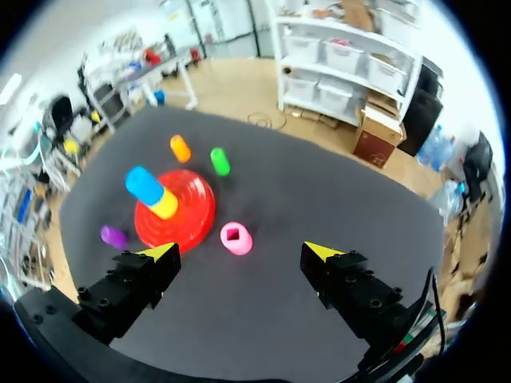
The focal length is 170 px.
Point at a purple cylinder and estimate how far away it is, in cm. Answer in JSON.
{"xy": [114, 237], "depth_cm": 25.0}
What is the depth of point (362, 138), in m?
1.03
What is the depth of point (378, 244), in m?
0.21
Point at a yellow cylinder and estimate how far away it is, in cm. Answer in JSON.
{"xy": [165, 207], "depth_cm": 25.5}
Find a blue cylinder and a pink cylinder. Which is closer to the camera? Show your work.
Blue cylinder: at (142, 185), depth ≈ 20.6 cm
Pink cylinder: at (235, 237), depth ≈ 23.0 cm
Depths: 20.6 < 23.0
Closer: blue cylinder
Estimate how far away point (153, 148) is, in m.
0.41
